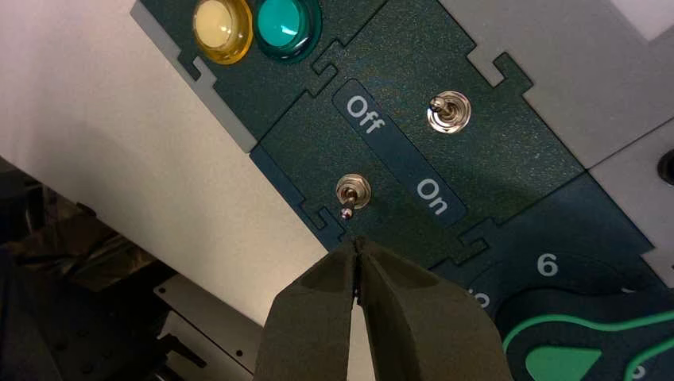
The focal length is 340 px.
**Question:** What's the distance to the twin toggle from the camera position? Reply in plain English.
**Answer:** Depth: 14 centimeters.

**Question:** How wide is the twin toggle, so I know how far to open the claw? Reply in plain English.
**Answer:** My estimate is 2 centimeters.

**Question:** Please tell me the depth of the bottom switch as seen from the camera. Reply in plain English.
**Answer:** I'd estimate 16 centimeters.

